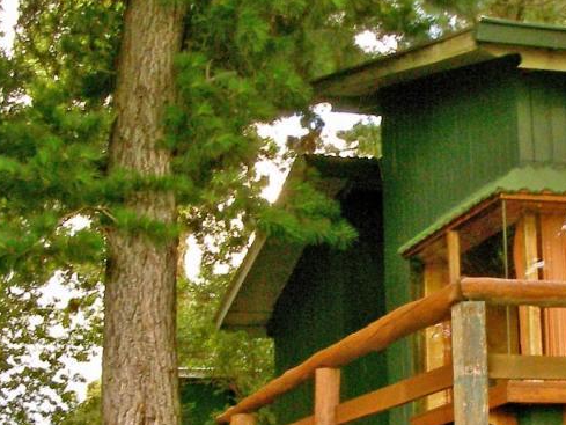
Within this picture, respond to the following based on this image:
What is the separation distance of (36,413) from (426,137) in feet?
44.6

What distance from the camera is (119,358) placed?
10942 millimetres

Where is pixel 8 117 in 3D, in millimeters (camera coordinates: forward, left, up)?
(13950, 2566, 881)

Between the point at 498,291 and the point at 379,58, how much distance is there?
540 cm

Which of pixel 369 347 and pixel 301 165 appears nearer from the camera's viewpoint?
pixel 369 347

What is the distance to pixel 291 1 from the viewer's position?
1149cm

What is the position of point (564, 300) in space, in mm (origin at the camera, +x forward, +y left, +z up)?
(6868, -1360, -423)

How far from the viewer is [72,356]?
23.5 metres

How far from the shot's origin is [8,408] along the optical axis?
2380 centimetres

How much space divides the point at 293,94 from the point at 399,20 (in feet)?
6.35

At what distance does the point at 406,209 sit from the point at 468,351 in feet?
18.3

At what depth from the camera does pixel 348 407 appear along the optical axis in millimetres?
8622

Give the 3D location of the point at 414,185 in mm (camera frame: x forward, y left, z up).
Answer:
(12096, -1109, 226)

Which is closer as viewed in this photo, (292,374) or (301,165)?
(292,374)

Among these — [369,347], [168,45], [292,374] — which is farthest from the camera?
[168,45]

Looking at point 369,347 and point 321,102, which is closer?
point 369,347

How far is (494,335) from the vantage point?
33.9 feet

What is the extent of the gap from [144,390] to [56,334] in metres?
13.0

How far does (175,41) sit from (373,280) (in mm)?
3288

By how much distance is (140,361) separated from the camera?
10.9m

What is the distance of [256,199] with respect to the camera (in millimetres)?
11689

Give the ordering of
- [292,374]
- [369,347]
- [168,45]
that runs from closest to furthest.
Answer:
[369,347]
[292,374]
[168,45]

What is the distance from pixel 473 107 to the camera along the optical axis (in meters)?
11.2
